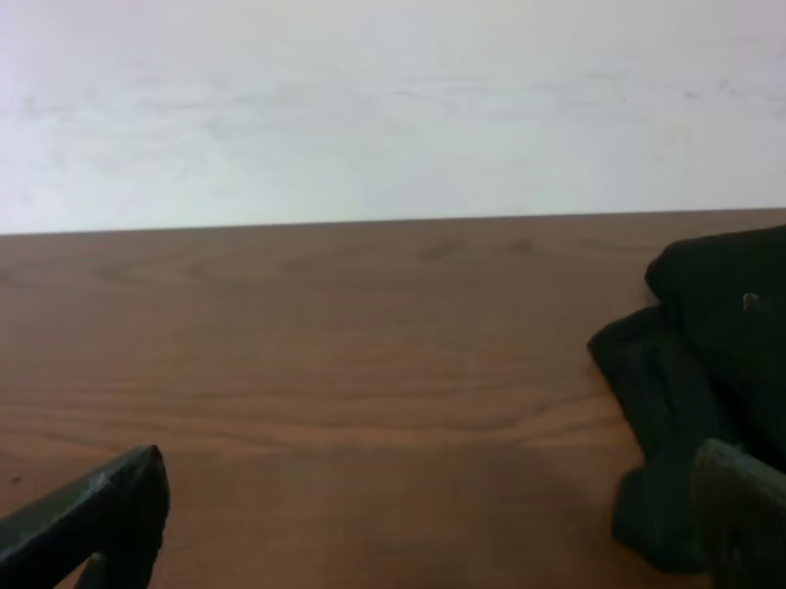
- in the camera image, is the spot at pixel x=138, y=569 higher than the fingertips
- no
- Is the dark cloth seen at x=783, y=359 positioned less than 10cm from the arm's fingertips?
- no
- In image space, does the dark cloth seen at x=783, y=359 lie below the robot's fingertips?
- no
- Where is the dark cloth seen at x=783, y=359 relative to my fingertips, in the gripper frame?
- 19.4cm to the right, 8.1cm down, 17.5cm forward
